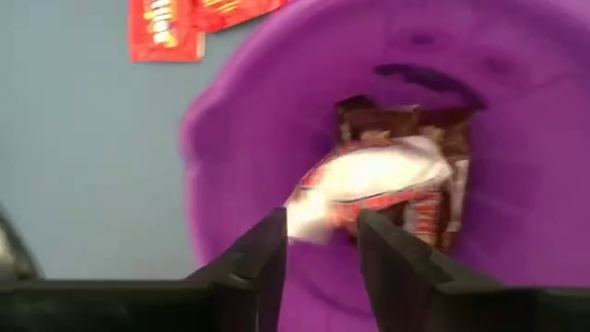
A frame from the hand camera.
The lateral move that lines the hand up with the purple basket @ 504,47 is 6.6 cm to the right.
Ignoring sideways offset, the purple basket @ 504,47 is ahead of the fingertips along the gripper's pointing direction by 2.2 cm.
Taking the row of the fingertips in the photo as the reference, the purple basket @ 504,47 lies above it.
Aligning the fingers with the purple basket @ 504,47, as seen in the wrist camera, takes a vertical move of 5.9 cm up.
